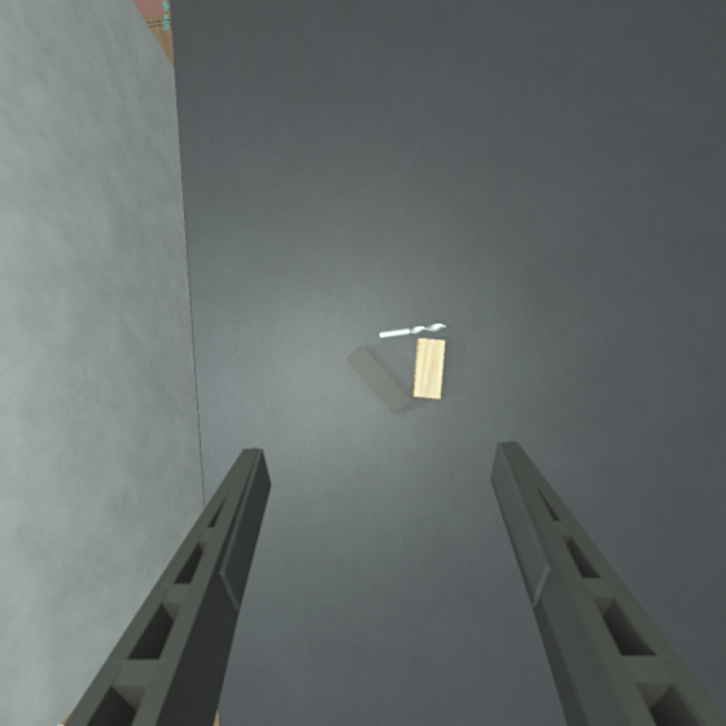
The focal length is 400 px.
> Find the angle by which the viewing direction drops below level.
~85 degrees
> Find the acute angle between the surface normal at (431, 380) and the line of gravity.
~0 degrees
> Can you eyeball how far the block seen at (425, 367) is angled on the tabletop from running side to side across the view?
~84 degrees
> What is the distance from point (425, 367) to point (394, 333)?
~0.044 metres
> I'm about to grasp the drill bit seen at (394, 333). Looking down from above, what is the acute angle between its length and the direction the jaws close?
~6 degrees
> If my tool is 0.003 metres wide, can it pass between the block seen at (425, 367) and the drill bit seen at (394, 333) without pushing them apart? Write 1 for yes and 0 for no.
1
